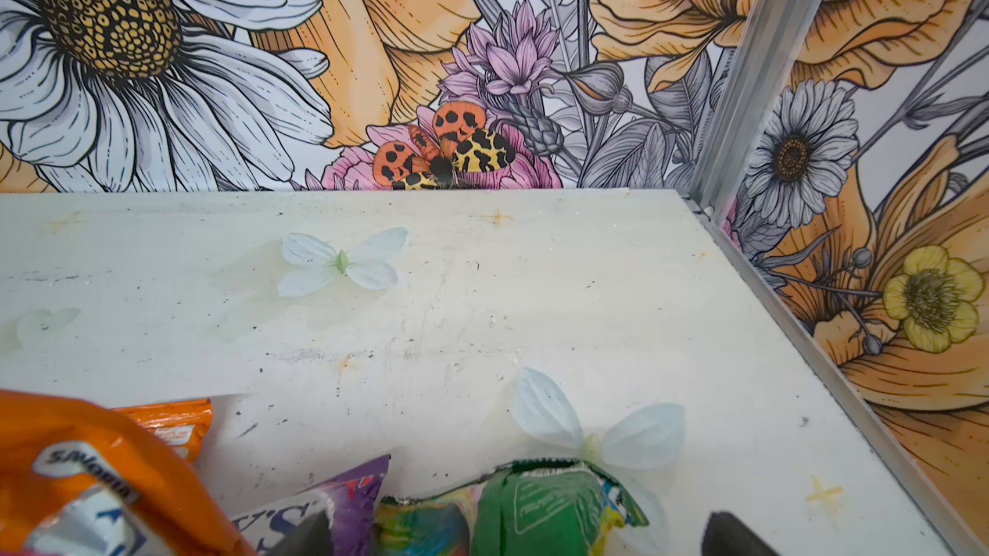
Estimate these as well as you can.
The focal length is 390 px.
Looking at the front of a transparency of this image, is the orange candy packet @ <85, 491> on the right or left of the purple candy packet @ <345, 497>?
Left.
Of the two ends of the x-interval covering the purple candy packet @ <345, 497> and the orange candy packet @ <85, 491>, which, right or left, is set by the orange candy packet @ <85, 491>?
Left.
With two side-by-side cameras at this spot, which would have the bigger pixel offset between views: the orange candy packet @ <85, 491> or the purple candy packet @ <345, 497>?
The orange candy packet.
